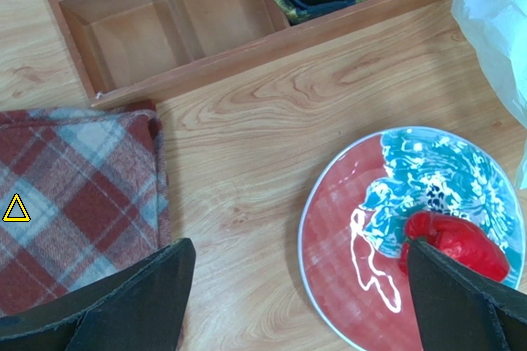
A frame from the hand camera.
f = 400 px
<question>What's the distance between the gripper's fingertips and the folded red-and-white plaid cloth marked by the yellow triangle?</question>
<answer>29.4 cm.</answer>
